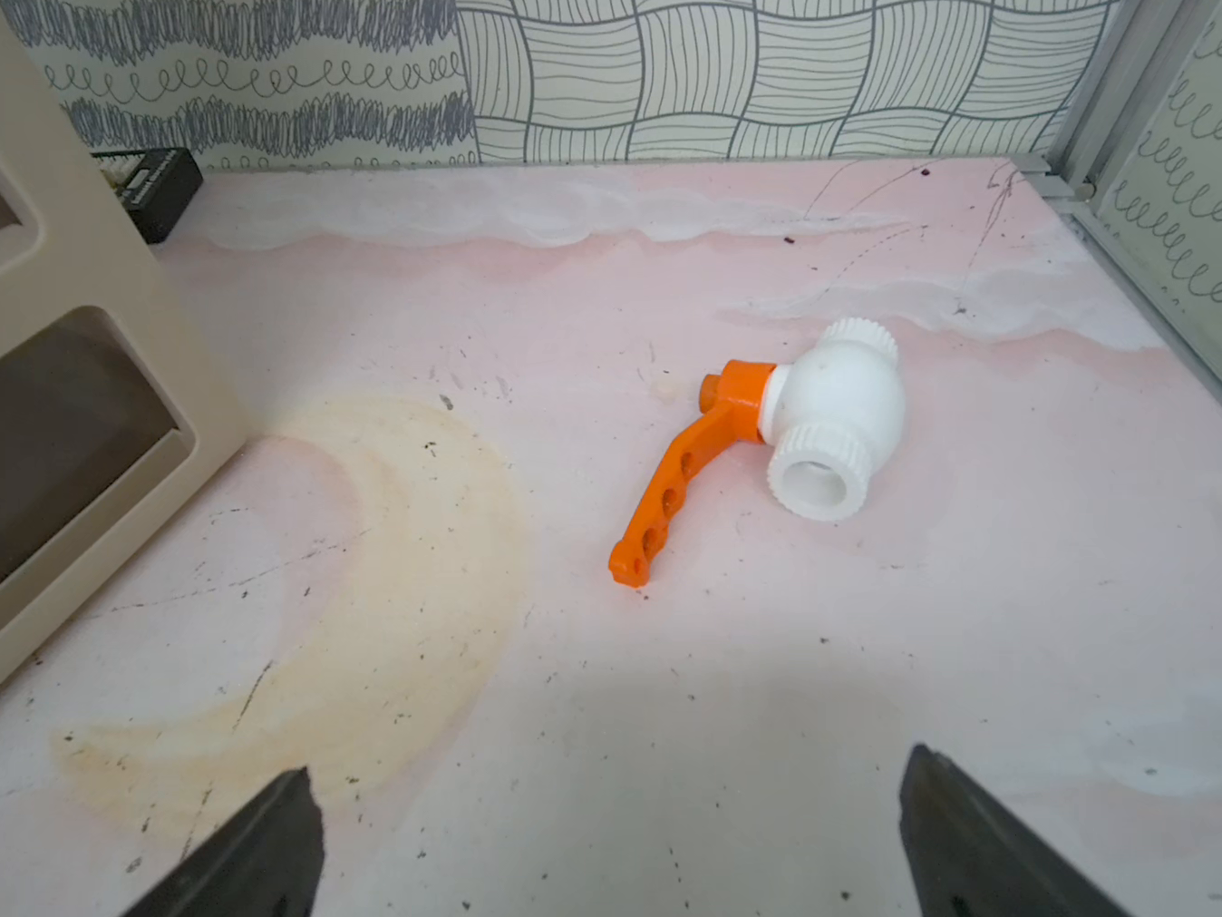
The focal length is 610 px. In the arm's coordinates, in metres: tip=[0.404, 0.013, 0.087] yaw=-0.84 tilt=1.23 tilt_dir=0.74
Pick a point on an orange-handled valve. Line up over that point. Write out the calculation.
Orange-handled valve: at (732, 392)
Where the gripper would land: (611, 895)
Gap right in the picture ≈ 0.043 m
Gap up in the picture ≈ 0.133 m
Picture right, in the arm's axes = (cos(yaw), sin(yaw)) = (cos(-0.84), sin(-0.84)) = (0.667, -0.745)
Picture up, in the arm's axes = (-sin(yaw), cos(yaw)) = (0.745, 0.667)
Move = gap right × picture right + gap up × picture up = 0.043 × (0.667, -0.745) + 0.133 × (0.745, 0.667) = (0.128, 0.057) m
Target = tip + move = (0.404, 0.013) + (0.128, 0.057) = (0.532, 0.070) m
Length of the move = √(0.128² + 0.057²) = 0.140 m
Lined up before the move (within 0.02 m)? 0.140 ≥ 0.02, so no
